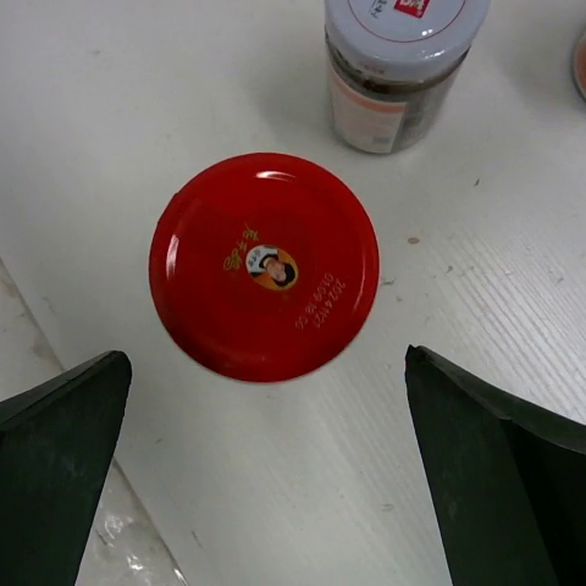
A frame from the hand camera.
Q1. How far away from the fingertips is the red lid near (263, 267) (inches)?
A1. 1.2 inches

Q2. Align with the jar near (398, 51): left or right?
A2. Right

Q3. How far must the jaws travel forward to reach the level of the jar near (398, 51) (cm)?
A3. 10.1 centimetres

